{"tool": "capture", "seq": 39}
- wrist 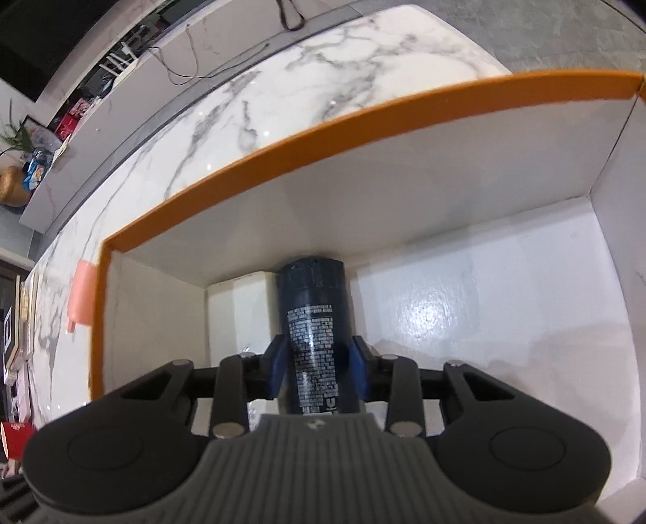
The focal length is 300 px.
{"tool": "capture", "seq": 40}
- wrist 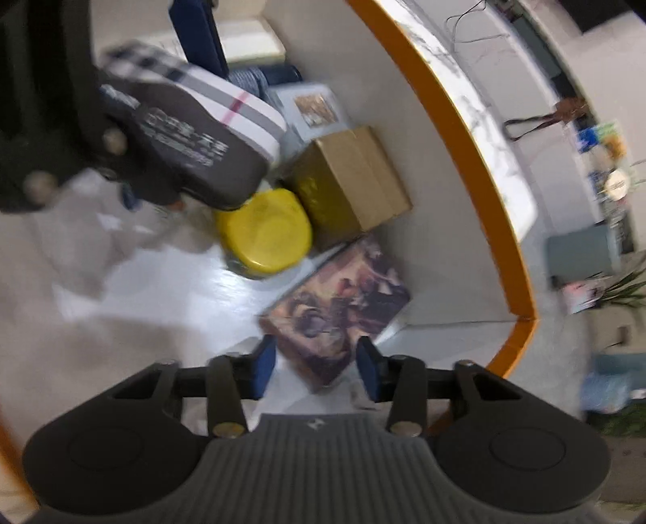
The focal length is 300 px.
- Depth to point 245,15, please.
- 18.2 cm
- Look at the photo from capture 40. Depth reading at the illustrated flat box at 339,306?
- 18.3 cm
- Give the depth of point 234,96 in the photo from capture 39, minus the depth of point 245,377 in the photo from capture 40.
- 24.5 cm
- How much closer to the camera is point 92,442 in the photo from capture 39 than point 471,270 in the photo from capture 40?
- 11.8 cm
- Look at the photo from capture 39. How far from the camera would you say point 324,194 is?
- 13.3 cm
